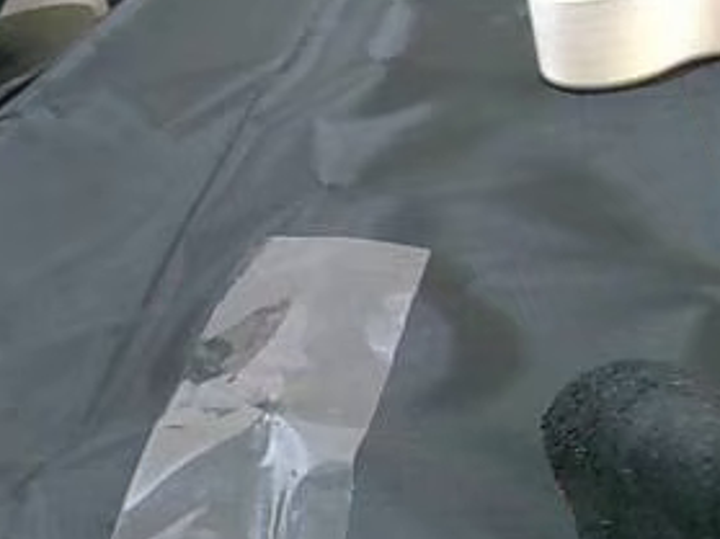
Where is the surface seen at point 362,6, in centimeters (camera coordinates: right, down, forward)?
(-0.1, -12.9, 53.8)

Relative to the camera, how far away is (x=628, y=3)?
36.3 cm

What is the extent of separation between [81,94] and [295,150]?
0.622 ft

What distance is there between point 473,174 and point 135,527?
16.7cm

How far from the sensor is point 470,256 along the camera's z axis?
0.967 ft

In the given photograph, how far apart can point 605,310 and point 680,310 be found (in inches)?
0.64

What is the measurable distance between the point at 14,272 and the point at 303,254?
112 millimetres

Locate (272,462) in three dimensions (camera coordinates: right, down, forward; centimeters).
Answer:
(-2.0, 4.4, 23.3)

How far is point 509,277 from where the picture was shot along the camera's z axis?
281 millimetres

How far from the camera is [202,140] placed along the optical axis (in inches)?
16.78

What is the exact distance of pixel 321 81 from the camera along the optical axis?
45.4cm

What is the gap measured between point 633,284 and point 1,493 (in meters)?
0.16

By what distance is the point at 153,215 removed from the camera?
1.217ft

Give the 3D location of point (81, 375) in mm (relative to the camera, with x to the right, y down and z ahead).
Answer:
(-78, 30, 285)

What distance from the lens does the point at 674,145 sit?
0.33 metres

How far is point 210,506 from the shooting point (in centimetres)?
22.3

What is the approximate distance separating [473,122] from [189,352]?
0.14 metres

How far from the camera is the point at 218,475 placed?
233 millimetres
